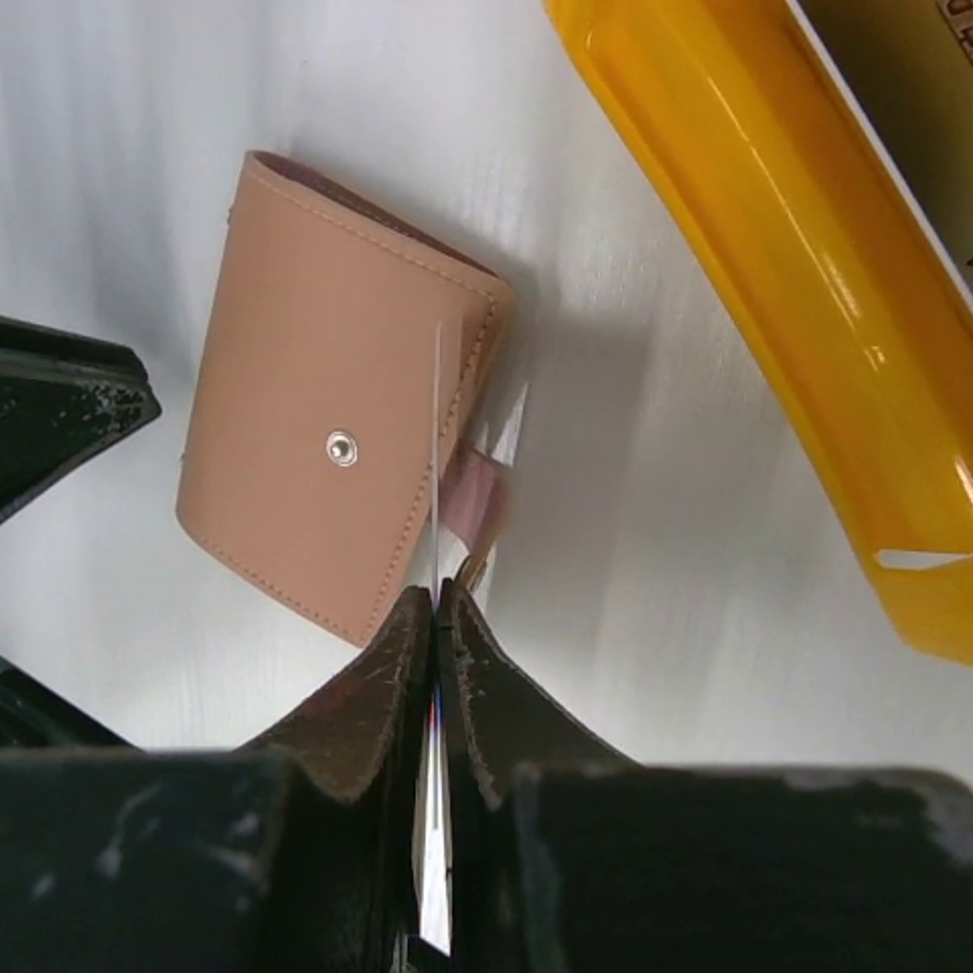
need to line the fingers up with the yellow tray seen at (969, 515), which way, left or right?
right

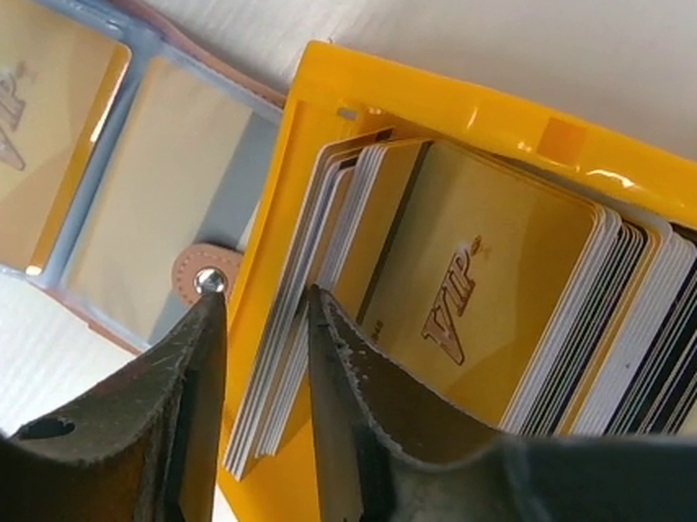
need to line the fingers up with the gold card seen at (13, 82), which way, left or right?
left

